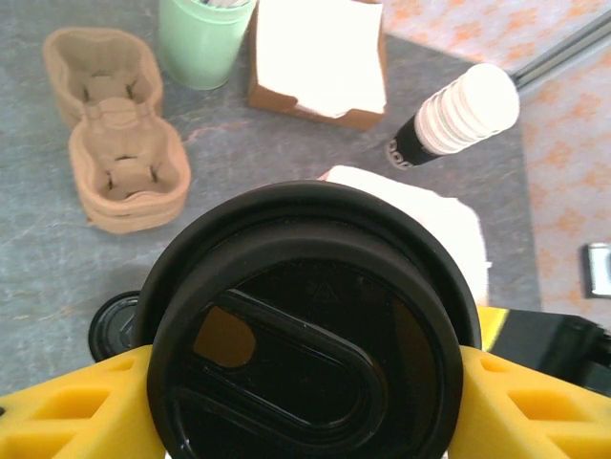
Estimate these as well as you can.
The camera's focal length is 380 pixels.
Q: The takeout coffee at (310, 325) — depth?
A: 3.1 in
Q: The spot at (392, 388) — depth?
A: 3.3 in
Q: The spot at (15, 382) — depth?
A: 15.4 in
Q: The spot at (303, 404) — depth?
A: 3.4 in
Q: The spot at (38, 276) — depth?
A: 16.4 in
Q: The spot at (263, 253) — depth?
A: 2.9 in
